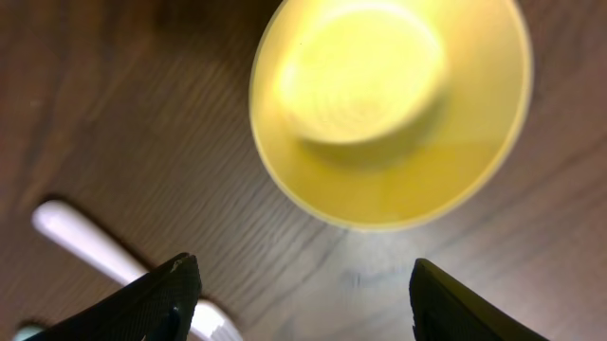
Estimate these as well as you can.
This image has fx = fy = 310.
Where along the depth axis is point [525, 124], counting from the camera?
About 18.4 cm
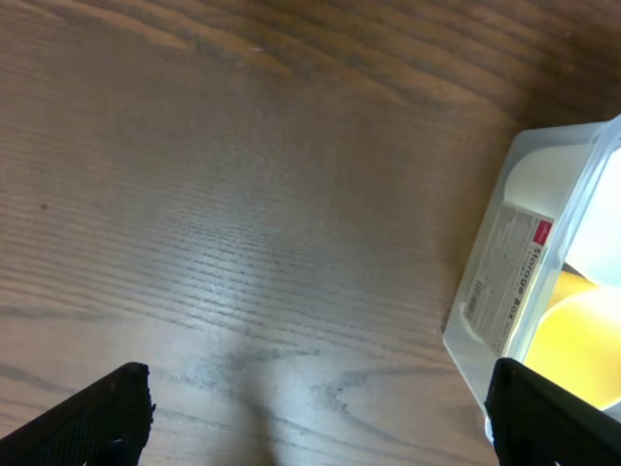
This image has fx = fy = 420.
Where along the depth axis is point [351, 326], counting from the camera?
About 30.4 cm
